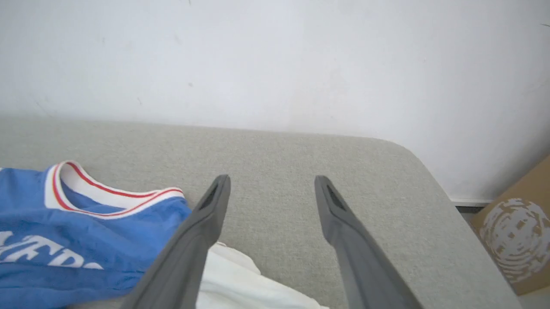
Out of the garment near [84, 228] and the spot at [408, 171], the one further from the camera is the spot at [408, 171].
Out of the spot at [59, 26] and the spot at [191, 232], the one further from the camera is the spot at [59, 26].
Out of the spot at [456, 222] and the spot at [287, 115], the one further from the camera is the spot at [287, 115].
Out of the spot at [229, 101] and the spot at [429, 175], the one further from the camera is the spot at [229, 101].
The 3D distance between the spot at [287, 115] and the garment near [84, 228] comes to forty-one centimetres.
